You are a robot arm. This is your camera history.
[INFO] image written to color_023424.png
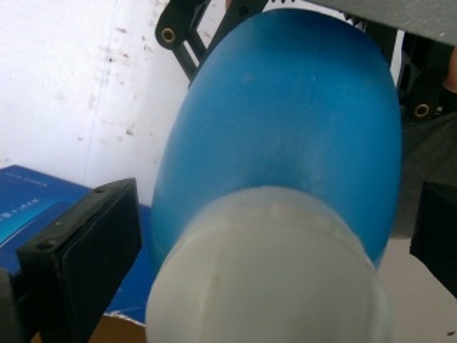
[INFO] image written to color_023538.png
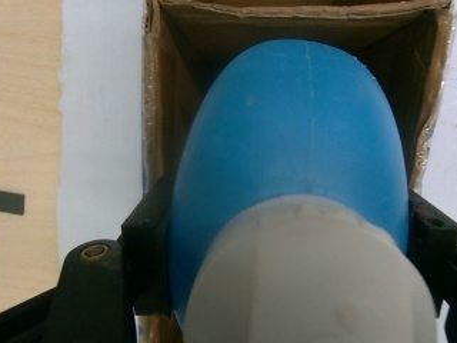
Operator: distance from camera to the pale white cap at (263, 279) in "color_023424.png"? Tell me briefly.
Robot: Maybe 5.3 centimetres.
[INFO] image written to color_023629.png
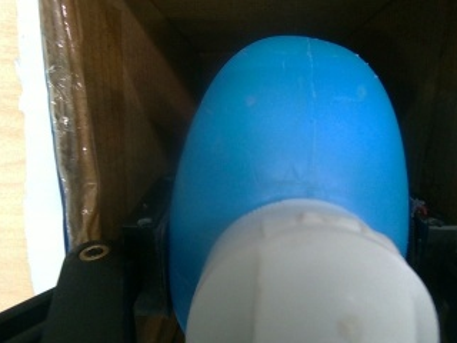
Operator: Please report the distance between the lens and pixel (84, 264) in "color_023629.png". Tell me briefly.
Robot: I'd estimate 6.8 centimetres.
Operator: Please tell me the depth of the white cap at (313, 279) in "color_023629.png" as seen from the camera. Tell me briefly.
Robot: Somewhere near 5.0 centimetres.
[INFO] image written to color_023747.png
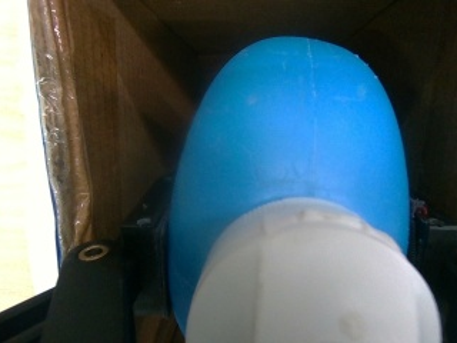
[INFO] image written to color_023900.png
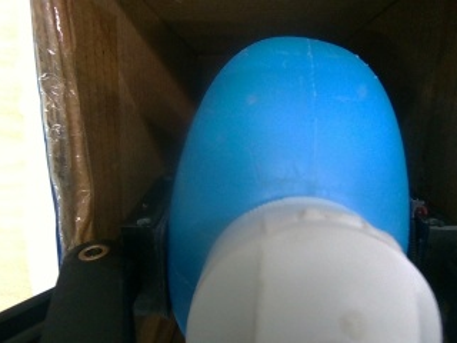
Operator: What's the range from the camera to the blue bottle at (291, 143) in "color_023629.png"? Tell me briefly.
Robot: Approximately 6.8 centimetres.
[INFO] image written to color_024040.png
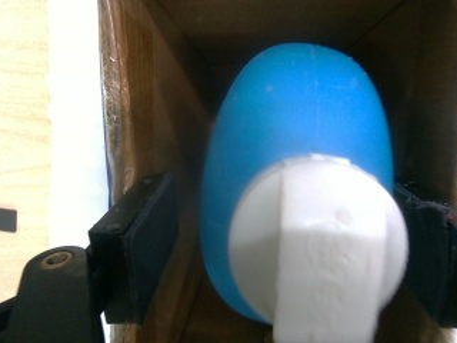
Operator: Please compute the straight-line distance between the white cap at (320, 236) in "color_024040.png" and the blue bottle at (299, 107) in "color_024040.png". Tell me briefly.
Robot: Best guess: 3.2 centimetres.
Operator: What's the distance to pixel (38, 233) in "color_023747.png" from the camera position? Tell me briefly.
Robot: 27.2 centimetres or so.
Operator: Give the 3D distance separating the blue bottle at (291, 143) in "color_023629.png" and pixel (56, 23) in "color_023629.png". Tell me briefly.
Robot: Around 5.4 centimetres.
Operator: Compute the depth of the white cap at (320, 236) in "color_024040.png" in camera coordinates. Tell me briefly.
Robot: Roughly 5.1 centimetres from the viewpoint.
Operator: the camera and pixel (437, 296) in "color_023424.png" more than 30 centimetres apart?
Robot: Yes
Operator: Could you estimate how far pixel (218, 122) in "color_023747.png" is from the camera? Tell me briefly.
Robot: Approximately 7.2 centimetres.
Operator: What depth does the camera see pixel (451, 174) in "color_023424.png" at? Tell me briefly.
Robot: That's 39.3 centimetres.
